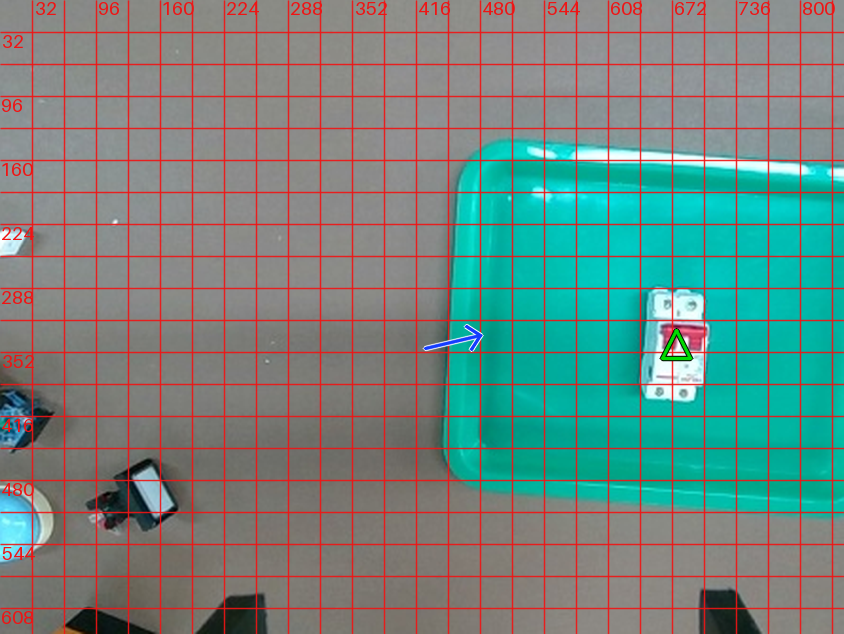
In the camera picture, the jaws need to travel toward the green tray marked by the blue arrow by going up.
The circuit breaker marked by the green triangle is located 14.1 inches from the end effector's fingertips.
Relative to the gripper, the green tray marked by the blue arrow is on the left.
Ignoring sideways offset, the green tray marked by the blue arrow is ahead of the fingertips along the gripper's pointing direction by 15.9 inches.
